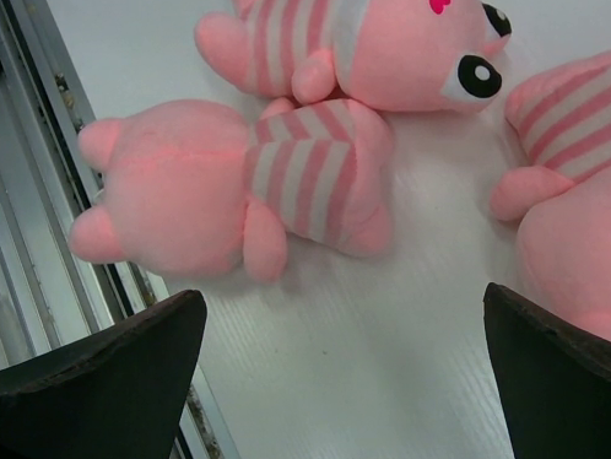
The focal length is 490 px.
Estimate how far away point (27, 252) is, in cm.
35.4
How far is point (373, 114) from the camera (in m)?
0.297
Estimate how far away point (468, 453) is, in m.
0.291
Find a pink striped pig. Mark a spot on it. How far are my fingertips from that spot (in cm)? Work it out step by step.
Where the fingertips would meet: at (342, 298), depth ~ 14.9 cm
Pink striped pig: at (396, 34), depth ~ 27.4 cm
Ahead = object depth - fingertip depth = 27.4 - 14.9 = 12.5 cm
Right of the fingertips ~ 2.6 cm
Down from the fingertips ~ -13.3 cm
Straight-line distance = sqrt(ahead**2 + right**2 + down**2) = sqrt(12.5**2 + 2.6**2 + (-13.3)**2) = 18.4 cm
